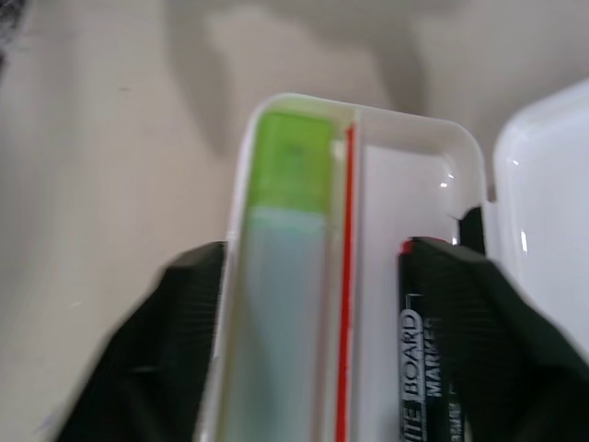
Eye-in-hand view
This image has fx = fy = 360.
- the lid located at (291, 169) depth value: 13.6 centimetres
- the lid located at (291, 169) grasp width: 2.9 centimetres
